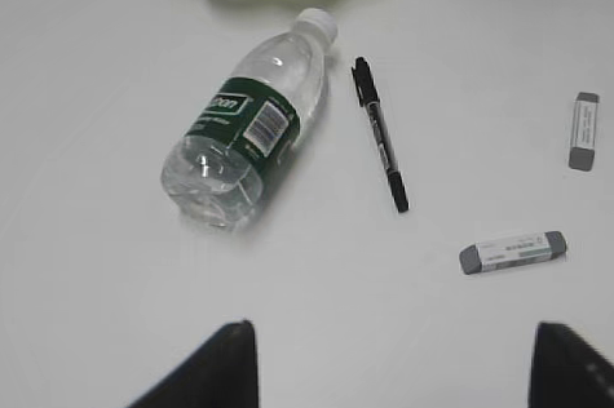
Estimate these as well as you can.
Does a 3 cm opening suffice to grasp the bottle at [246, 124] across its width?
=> No.
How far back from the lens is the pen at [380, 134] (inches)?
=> Roughly 17.3 in.
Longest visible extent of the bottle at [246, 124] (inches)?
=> Roughly 6.9 in.
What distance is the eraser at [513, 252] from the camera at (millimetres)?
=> Roughly 386 mm.
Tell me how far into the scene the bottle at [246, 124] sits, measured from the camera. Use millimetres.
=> Roughly 380 mm.
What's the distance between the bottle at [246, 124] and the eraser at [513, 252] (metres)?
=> Roughly 0.179 m.
